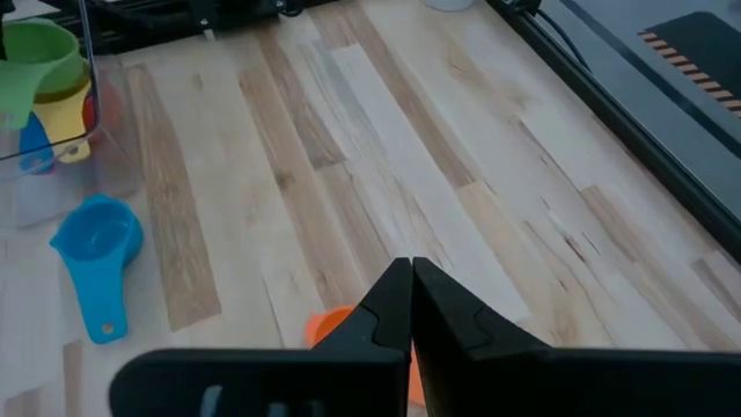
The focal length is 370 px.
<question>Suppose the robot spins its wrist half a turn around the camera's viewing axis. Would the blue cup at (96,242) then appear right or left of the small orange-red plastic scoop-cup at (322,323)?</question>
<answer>right</answer>
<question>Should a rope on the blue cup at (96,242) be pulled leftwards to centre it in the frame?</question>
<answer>no</answer>
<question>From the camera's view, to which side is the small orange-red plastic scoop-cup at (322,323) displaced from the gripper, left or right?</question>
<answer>left</answer>
